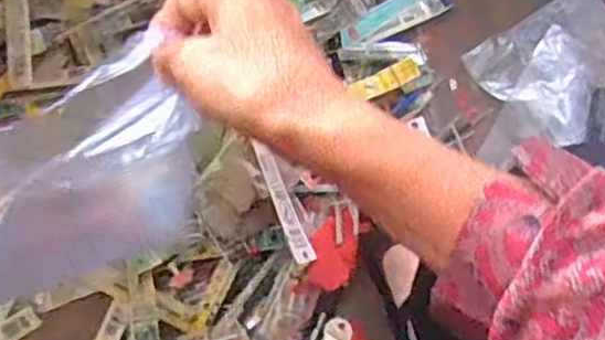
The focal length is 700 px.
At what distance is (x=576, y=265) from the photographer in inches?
10.15

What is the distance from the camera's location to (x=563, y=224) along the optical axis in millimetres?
262

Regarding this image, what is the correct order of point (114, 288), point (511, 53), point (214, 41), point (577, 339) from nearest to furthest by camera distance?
1. point (577, 339)
2. point (214, 41)
3. point (114, 288)
4. point (511, 53)

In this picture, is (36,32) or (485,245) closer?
(485,245)

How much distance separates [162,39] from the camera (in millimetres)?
348

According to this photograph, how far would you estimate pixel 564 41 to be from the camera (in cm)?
80.4

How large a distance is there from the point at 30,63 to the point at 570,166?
26.50 inches

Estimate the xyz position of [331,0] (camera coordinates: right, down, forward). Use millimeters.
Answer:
(36, -208, 866)

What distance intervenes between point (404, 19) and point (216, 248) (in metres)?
0.359

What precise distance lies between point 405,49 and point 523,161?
605 millimetres

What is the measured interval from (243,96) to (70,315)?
0.586m

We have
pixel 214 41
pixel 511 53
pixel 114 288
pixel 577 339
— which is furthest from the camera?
pixel 511 53

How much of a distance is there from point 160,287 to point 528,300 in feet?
1.782

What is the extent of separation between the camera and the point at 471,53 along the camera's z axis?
2.721 feet

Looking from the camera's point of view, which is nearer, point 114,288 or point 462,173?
point 462,173

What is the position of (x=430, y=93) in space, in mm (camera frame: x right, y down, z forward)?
(150, -90, 815)

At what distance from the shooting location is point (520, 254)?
0.264m

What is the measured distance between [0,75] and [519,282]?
2.295 feet

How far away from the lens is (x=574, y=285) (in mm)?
255

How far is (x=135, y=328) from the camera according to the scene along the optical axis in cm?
73.6

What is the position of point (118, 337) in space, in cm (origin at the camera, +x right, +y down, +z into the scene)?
(-19.2, 17.5, 74.0)

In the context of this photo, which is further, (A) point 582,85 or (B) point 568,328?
(A) point 582,85

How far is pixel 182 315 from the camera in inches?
29.03
